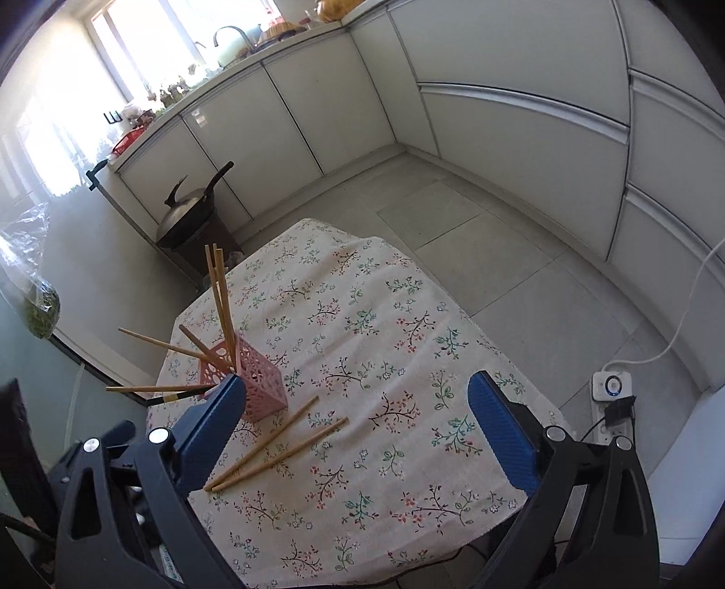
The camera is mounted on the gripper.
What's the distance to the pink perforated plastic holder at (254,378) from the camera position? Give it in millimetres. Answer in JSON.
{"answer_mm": 320}
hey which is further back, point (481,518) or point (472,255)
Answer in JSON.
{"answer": "point (472,255)"}
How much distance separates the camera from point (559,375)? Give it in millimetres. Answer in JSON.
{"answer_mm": 451}
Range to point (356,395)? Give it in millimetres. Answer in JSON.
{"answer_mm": 327}
